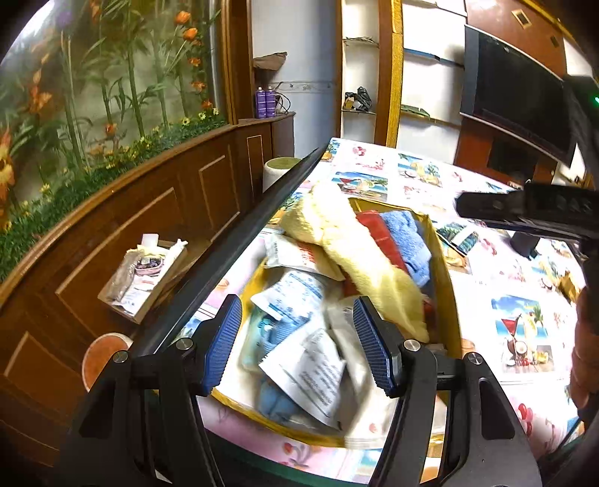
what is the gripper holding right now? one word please nothing
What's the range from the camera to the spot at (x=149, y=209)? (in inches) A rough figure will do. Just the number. 31
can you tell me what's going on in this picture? a robot-style gripper with blue pads is over a yellow-edged container of packets and folded cloths on a table with a colorful printed cover, in a room with wood paneling and a tv.
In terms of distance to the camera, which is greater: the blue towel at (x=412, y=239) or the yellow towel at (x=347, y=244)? blue towel
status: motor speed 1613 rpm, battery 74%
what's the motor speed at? the motor speed is 1613 rpm.
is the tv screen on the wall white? no, the tv screen is black.
